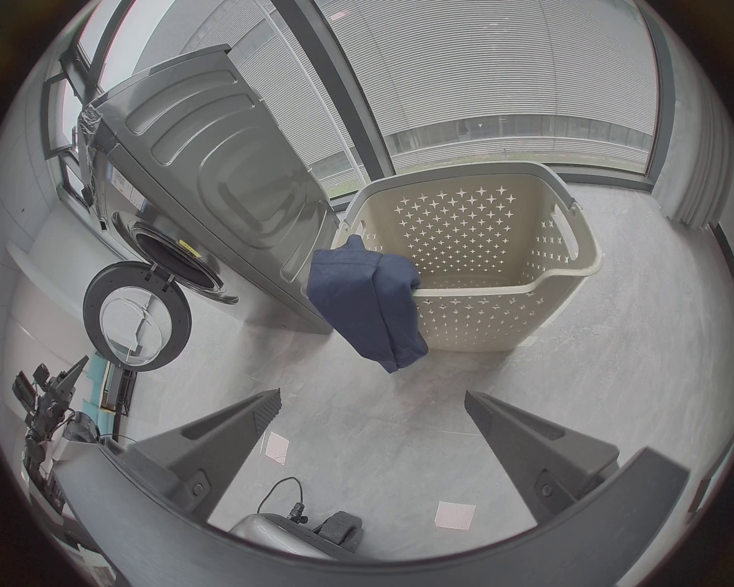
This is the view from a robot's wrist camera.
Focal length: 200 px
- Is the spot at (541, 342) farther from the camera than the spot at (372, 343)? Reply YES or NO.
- YES
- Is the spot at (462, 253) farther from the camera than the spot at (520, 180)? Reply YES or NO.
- YES
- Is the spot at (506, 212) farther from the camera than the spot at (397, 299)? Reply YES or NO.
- YES
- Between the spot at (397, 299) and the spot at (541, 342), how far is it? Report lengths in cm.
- 45.0 centimeters
